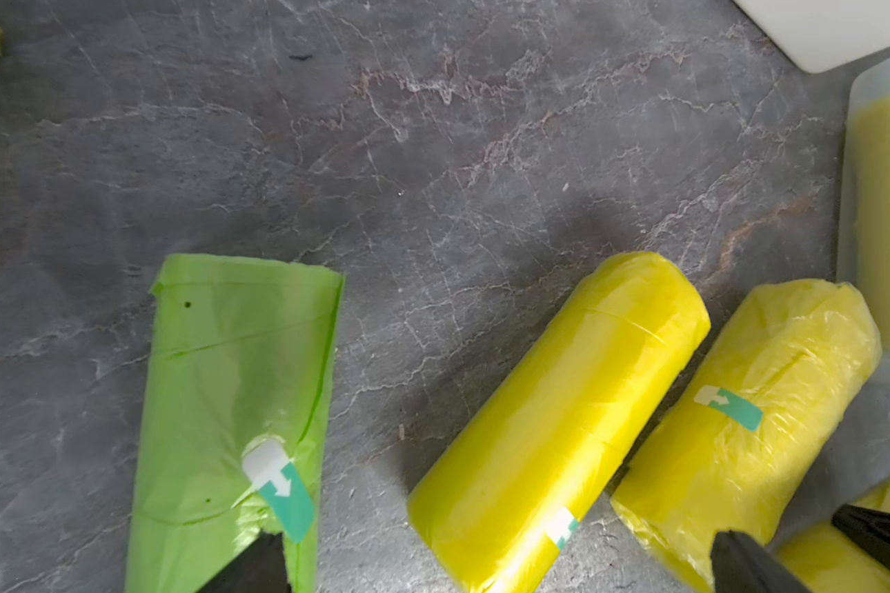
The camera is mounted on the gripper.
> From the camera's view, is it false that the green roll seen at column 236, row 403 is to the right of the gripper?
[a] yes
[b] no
a
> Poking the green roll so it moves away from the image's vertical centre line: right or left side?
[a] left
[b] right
b
